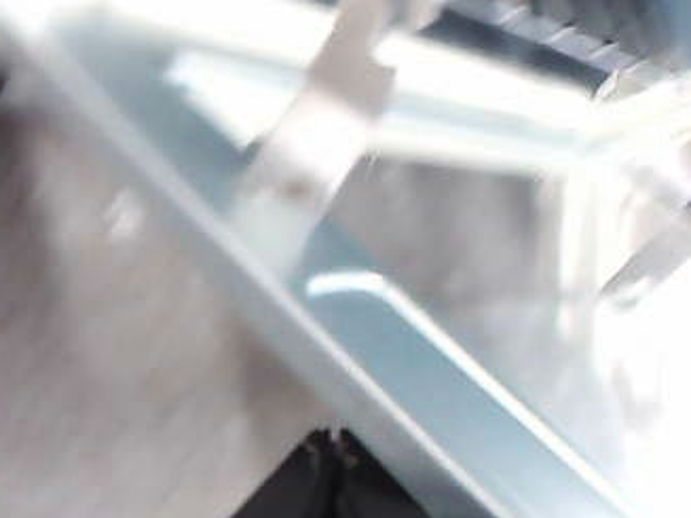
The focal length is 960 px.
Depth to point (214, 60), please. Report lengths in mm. Maybe 203 mm.
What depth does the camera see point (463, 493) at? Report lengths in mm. It's 111 mm away.
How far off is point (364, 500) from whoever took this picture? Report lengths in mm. 106 mm or so.
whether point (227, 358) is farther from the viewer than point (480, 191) No.
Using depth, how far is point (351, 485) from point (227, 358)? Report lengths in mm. Roughly 145 mm in a straight line.
